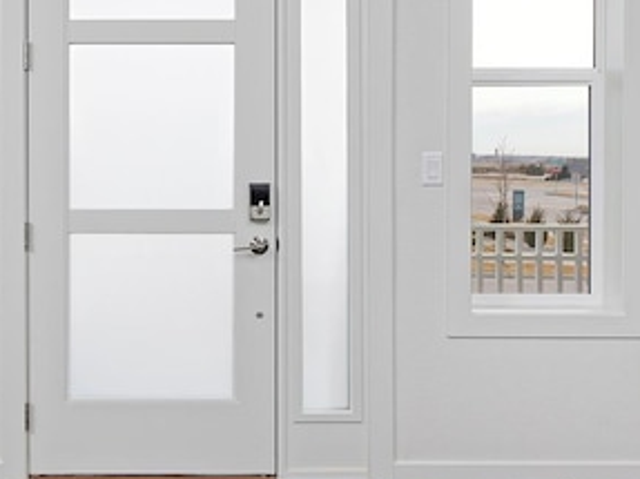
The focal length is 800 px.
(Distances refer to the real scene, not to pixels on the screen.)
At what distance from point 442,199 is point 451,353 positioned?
1.87 feet

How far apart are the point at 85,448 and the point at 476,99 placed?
80.9 inches

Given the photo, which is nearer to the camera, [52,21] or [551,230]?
[52,21]

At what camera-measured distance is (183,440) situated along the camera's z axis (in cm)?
300

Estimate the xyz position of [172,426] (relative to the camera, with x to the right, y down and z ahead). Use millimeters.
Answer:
(-548, 688, 2992)

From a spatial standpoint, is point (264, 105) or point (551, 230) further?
point (551, 230)

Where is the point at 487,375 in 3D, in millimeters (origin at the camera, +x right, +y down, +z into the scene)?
(591, 489, 3198)

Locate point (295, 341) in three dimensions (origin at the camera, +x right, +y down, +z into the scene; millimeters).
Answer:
(-101, 373, 3045)

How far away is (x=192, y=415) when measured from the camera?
3.00m

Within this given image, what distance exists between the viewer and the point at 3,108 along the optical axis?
275cm

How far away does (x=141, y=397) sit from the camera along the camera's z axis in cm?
298

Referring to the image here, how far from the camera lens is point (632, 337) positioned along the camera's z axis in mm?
3268

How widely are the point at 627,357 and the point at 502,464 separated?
0.60 meters

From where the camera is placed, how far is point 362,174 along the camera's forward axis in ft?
9.95

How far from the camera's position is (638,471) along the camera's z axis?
3.32m

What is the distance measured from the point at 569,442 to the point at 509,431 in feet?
0.73

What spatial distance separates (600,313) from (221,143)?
60.5 inches

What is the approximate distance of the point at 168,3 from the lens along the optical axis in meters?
2.86

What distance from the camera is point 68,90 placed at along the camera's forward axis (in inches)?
111

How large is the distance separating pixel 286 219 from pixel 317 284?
0.27 m
